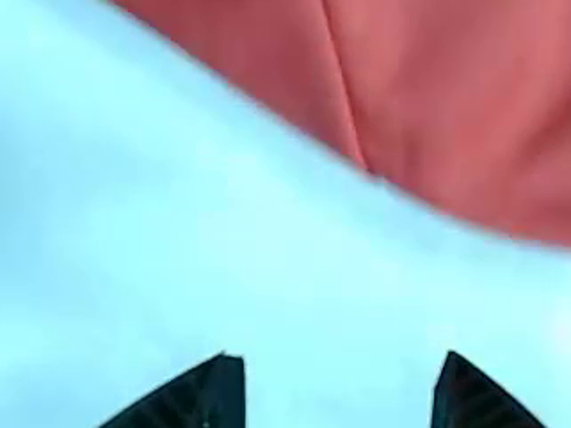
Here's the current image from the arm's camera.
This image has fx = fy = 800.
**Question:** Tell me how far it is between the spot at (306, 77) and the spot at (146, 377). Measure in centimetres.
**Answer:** 8.4 centimetres

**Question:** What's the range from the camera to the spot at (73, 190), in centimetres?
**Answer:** 18.3 centimetres

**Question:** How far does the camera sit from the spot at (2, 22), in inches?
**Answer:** 6.8 inches

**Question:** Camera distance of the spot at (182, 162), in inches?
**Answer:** 7.1 inches

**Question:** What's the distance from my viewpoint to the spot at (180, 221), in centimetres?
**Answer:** 18.4 centimetres

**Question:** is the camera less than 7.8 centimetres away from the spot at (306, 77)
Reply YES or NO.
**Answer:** NO

